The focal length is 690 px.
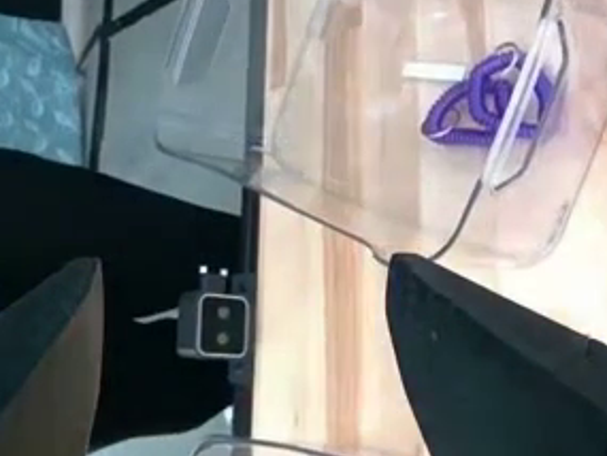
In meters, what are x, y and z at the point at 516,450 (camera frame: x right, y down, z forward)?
(0.022, 0.023, 0.079)

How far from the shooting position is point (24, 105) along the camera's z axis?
8.014ft

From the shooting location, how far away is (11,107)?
2410mm

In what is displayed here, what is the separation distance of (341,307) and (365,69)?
16.3 centimetres

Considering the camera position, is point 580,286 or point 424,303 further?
point 580,286

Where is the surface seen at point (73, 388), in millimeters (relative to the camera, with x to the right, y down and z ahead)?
(-28, 20, 84)

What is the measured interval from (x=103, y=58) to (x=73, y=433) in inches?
103.28

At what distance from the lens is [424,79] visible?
44.9 cm

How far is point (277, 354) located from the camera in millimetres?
502

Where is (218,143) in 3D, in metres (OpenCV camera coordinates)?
(-0.072, -0.070, 0.571)

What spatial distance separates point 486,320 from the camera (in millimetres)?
86

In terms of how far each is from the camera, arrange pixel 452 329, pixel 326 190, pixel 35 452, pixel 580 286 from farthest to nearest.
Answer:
pixel 326 190, pixel 580 286, pixel 452 329, pixel 35 452

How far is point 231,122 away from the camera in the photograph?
1.856ft

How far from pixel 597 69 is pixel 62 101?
2.46m

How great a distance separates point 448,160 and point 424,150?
0.058 feet

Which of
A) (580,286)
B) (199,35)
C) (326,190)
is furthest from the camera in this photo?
(199,35)

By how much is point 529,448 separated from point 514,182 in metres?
0.34

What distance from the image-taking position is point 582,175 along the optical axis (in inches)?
14.87

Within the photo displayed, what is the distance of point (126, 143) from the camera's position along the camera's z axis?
2.30 m

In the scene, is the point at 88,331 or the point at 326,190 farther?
the point at 326,190

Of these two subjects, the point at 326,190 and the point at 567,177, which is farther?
the point at 326,190

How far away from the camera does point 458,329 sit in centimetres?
8.9

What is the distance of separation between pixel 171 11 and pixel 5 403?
232.8 centimetres
